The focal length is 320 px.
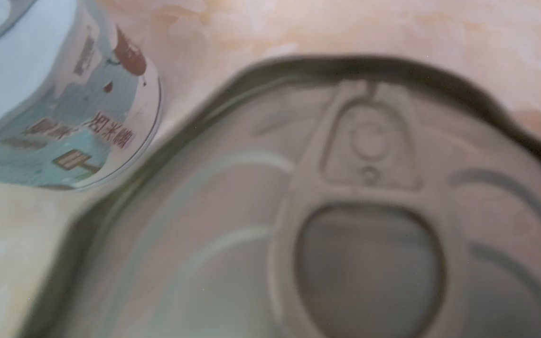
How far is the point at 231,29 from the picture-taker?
167 mm

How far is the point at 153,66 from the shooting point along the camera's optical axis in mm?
160

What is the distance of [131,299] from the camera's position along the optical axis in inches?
3.88

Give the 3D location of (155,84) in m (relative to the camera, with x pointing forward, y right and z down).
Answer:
(0.157, -0.054, -0.039)

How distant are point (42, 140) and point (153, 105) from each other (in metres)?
0.047

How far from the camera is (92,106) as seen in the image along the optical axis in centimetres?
12.1

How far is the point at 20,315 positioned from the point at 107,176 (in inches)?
2.21

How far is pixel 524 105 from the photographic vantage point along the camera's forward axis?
5.52 inches

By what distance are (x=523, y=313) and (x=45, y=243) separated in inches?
7.00

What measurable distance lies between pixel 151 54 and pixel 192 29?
0.080 feet

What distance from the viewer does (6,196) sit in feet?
0.532

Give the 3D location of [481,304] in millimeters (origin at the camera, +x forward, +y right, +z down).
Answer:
(82, 55, 33)

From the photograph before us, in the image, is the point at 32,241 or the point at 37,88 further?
the point at 32,241

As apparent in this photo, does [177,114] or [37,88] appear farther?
[177,114]

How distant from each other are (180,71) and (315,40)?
0.072 metres

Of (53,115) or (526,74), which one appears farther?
(526,74)

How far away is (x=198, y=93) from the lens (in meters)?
0.161

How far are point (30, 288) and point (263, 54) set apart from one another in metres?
0.135

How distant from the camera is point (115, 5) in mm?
178

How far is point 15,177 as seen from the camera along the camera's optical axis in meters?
0.133

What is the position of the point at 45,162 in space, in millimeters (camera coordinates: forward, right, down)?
(129, -80, -4)
